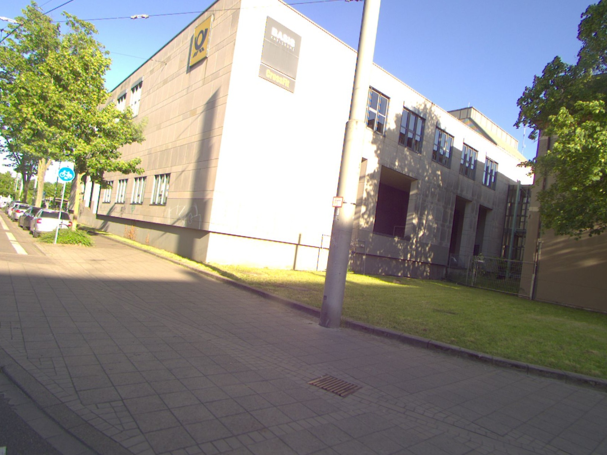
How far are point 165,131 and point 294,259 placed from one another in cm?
1020

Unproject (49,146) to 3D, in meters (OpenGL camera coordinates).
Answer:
(-10.54, 3.22, -15.78)

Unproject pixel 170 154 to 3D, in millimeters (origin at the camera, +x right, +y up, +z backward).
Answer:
(-7031, 3748, -20077)

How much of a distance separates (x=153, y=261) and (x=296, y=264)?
685cm

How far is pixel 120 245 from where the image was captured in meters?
20.3

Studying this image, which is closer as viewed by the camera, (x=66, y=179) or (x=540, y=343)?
(x=540, y=343)

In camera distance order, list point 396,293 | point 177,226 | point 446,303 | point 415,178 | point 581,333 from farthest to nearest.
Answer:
point 415,178 → point 177,226 → point 396,293 → point 446,303 → point 581,333

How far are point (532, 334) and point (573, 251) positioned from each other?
13.9 metres

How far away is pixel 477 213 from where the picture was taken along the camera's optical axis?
30.4 metres

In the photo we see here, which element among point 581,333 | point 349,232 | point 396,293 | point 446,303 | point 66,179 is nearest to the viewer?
point 349,232

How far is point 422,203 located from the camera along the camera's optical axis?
82.9ft

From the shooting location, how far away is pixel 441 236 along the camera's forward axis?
89.0 ft

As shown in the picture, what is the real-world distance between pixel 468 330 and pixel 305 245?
11238 millimetres

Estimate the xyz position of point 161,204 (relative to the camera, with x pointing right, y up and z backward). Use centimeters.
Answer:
(-759, 118, -2024)

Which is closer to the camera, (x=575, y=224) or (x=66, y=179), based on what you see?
(x=575, y=224)

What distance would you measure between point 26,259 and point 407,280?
18628mm

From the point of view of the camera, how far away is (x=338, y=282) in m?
7.18

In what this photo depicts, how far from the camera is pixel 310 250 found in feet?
63.2

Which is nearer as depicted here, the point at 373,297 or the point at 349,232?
the point at 349,232

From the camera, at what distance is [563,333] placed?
9530 mm

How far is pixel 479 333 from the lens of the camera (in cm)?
814

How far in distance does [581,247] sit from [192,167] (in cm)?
2004

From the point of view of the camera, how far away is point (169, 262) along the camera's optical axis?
14822 millimetres
